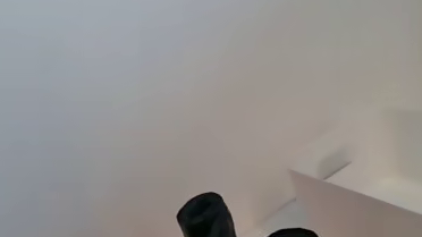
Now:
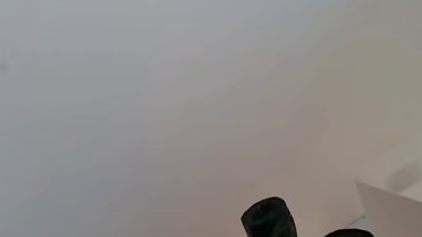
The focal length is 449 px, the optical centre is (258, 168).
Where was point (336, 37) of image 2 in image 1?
[266, 20]
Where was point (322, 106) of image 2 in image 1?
[253, 90]
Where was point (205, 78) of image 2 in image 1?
[130, 63]
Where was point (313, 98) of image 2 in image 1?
[244, 82]
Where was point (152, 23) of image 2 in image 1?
[67, 0]
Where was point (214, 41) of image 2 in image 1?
[139, 22]
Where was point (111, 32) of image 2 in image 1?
[19, 10]
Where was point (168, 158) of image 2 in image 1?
[91, 150]
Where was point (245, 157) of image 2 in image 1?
[174, 145]
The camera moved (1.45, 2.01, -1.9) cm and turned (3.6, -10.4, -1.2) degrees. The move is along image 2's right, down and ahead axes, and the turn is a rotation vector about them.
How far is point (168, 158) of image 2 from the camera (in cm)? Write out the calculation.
Same point in image 1: (91, 150)
Lens distortion: small
With the camera's turn undone = (91, 150) rotated by (-3.6, 10.4, 1.2) degrees = (179, 176)
Parallax in y = 176 - 158 = 18 px
Pixels from centre = 176 - 168 = 8 px
Depth = (focal length * move down - pixels from centre * move ahead) / parallax = (449 * 2.01 - 8 * (-1.9)) / 18 = (902.49 - (-15.2)) / 18 = 917.69 / 18 = 51.0 cm
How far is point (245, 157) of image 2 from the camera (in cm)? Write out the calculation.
Same point in image 1: (174, 145)
Lens distortion: small
With the camera's turn undone = (174, 145) rotated by (-3.6, 10.4, 1.2) degrees = (257, 173)
Parallax in y = 173 - 157 = 16 px
Pixels from centre = 173 - 168 = 5 px
Depth = (focal length * move down - pixels from centre * move ahead) / parallax = (449 * 2.01 - 5 * (-1.9)) / 16 = (902.49 - (-9.5)) / 16 = 911.99 / 16 = 57.0 cm
